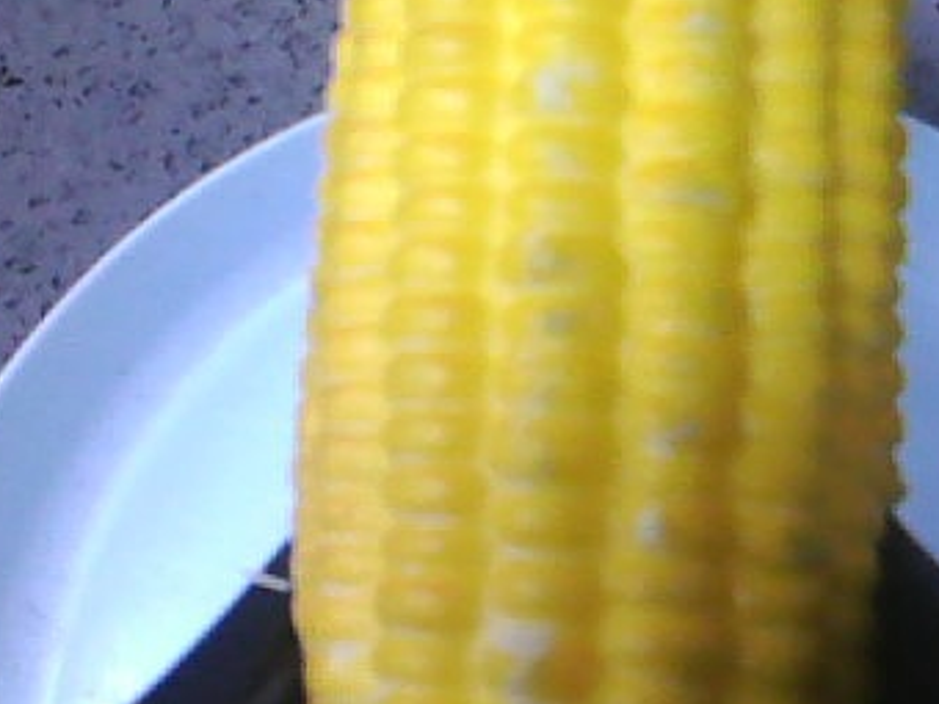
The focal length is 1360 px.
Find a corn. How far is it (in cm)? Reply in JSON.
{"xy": [597, 473], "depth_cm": 8.4}
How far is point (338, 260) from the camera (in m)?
0.093
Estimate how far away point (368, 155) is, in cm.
9.2
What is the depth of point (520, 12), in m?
0.089
